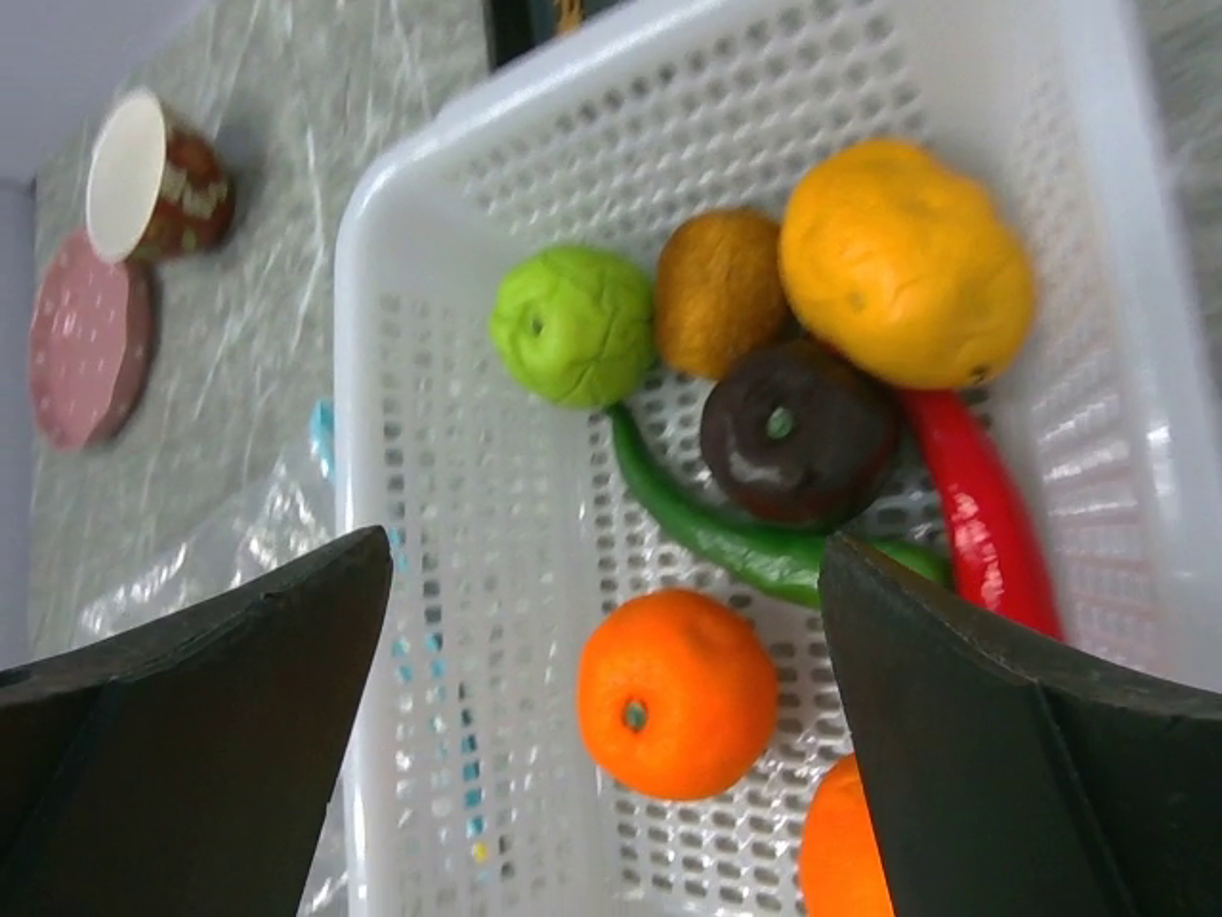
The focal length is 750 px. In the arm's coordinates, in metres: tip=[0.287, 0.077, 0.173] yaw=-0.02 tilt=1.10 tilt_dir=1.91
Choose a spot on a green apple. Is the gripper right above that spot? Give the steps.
Green apple: pixel (569, 329)
Where the gripper would land: (855, 545)
Error right in the image ≈ -0.084 m
Error up in the image ≈ 0.079 m
Image right, in the arm's axes = (cos(yaw), sin(yaw)) = (cos(-0.02), sin(-0.02)) = (1.000, -0.020)
Image up, in the arm's axes = (-sin(yaw), cos(yaw)) = (0.020, 1.000)
Move = error right × image right + error up × image up = -0.084 × (1.000, -0.020) + 0.079 × (0.020, 1.000) = (-0.082, 0.081) m
New position = tip + move = (0.287, 0.077) + (-0.082, 0.081) = (0.205, 0.158) m
Length of the move = √((-0.082)² + 0.081²) = 0.115 m
Lined up (within 0.02 m)? 0.115 ≥ 0.02, so no
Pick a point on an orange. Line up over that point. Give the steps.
Orange: pixel (676, 677)
Where the gripper would land: (855, 545)
Error right in the image ≈ -0.043 m
Error up in the image ≈ -0.044 m
Image right, in the arm's axes = (cos(yaw), sin(yaw)) = (cos(-0.02), sin(-0.02)) = (1.000, -0.020)
Image up, in the arm's axes = (-sin(yaw), cos(yaw)) = (0.020, 1.000)
Move = error right × image right + error up × image up = -0.043 × (1.000, -0.020) + (-0.044) × (0.020, 1.000) = (-0.044, -0.043) m
New position = tip + move = (0.287, 0.077) + (-0.044, -0.043) = (0.243, 0.034) m
Length of the move = √((-0.044)² + (-0.043)²) = 0.062 m
Lined up before the move (within 0.02 m)? 0.062 ≥ 0.02, so no
